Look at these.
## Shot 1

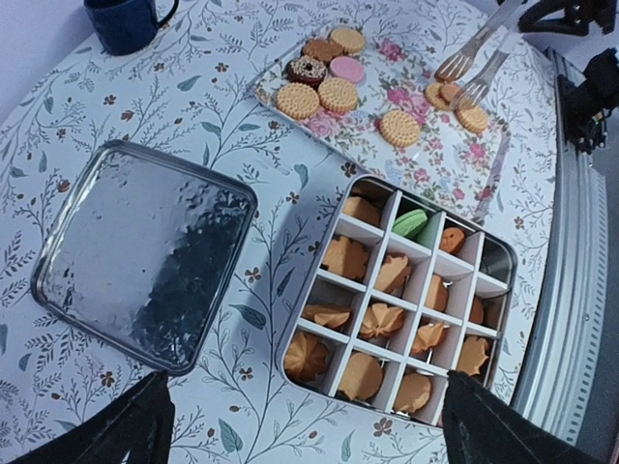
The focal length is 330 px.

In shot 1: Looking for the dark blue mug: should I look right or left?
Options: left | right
left
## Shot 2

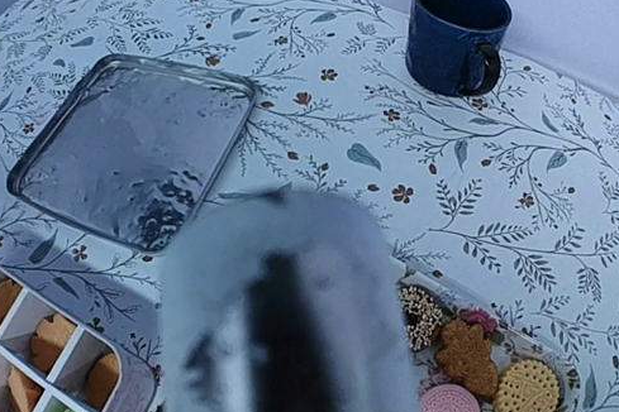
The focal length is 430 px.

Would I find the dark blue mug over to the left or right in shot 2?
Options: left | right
right
